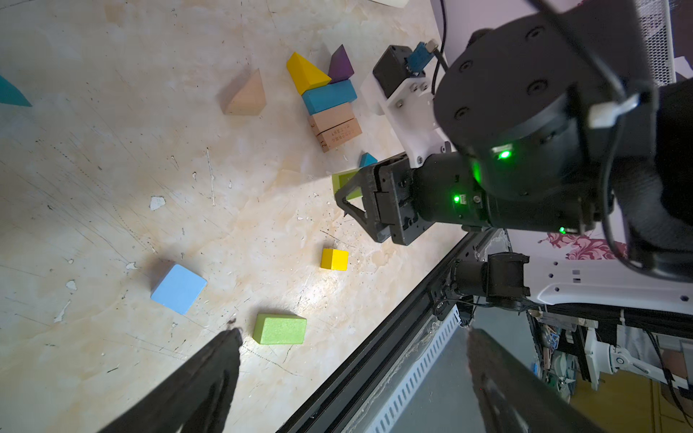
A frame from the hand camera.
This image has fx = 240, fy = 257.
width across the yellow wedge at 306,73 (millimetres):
36
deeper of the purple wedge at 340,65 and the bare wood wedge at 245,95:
purple wedge
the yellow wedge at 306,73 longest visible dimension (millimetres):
51
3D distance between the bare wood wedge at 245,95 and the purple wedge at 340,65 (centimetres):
16
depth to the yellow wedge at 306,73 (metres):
0.31
